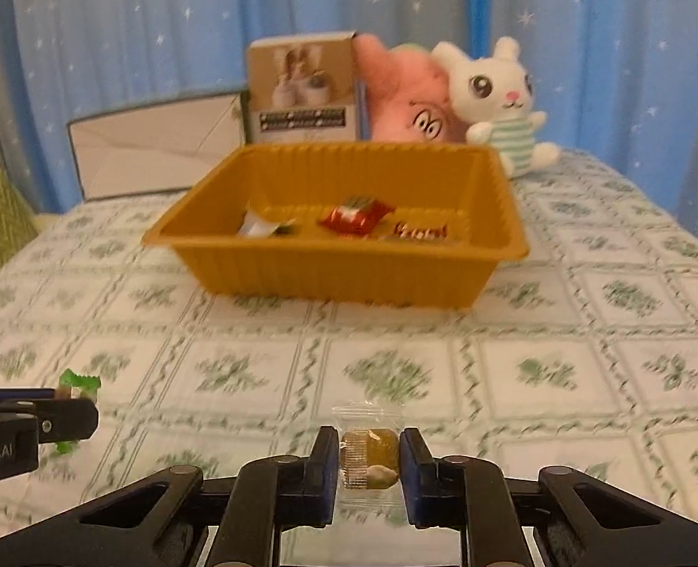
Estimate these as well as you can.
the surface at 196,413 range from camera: 0.27 m
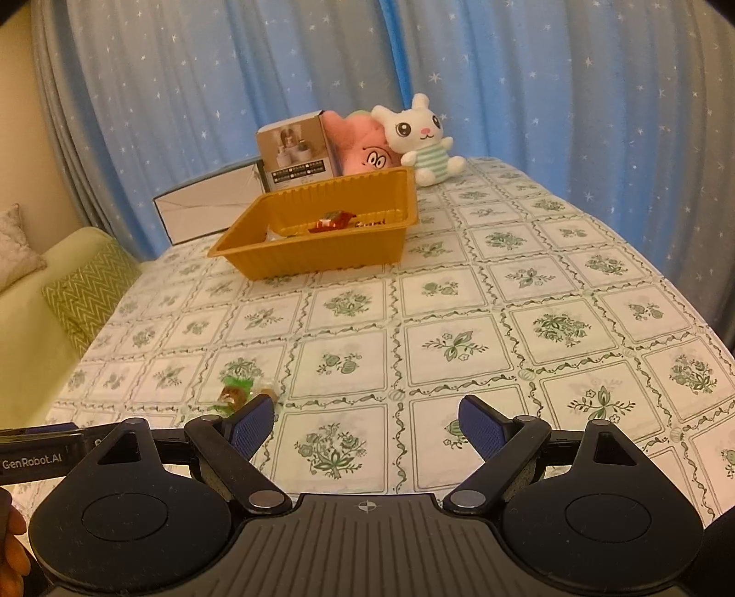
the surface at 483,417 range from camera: 0.11 m
